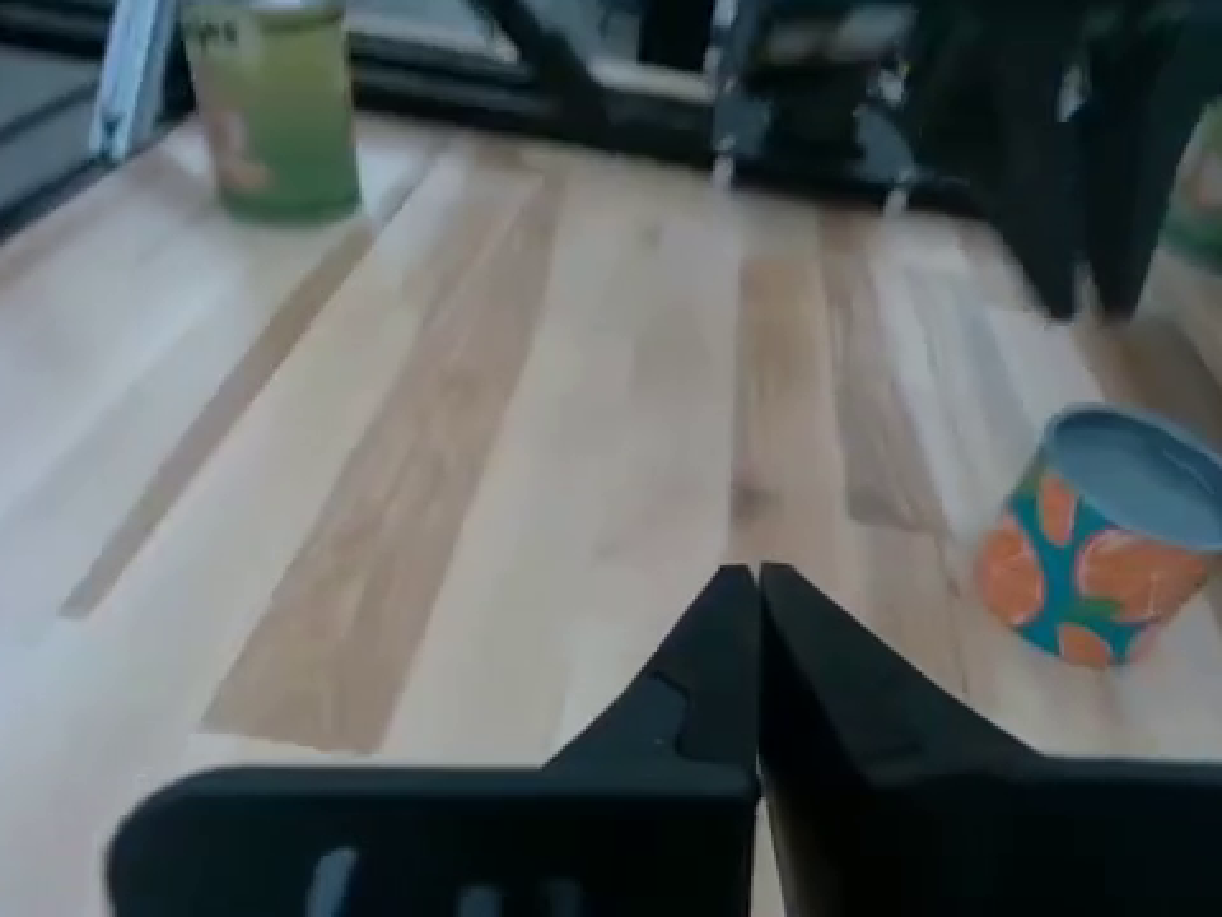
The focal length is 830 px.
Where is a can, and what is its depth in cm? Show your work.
Location: (1129, 508)
Edge pixels: (1031, 640), (1187, 432)
Apparent size = sqrt((1187 - 1031)^2 + (640 - 432)^2) = 260 px
Real size: about 8.2 cm
Distance from the camera = focal length * real size / apparent size = 830 * 8.2 / 260 = 26.2 cm
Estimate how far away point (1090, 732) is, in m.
0.249
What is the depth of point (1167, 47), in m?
0.212
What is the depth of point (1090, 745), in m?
0.246
